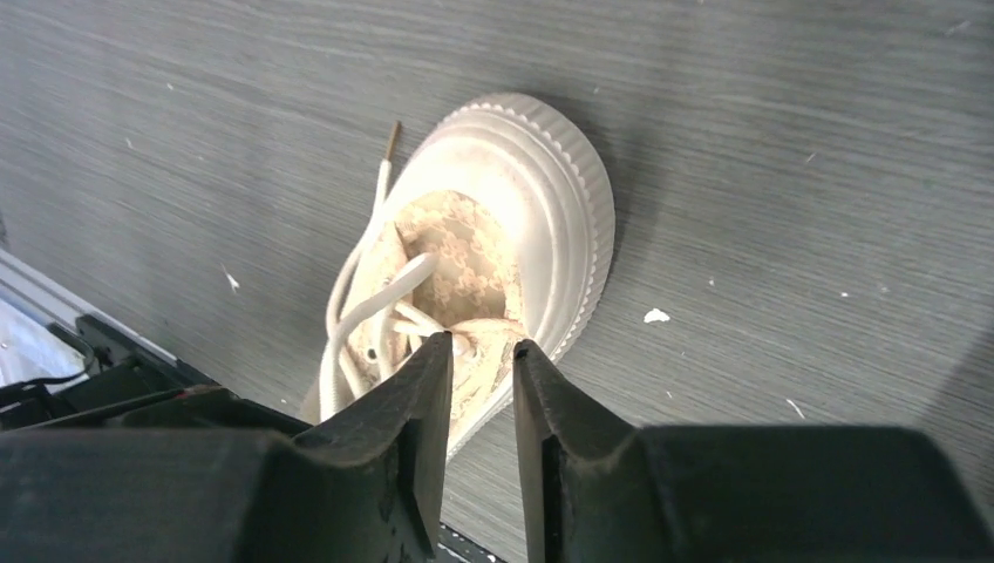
The separation between the fingertips and the shoe at (x=477, y=263) measures 6 centimetres.
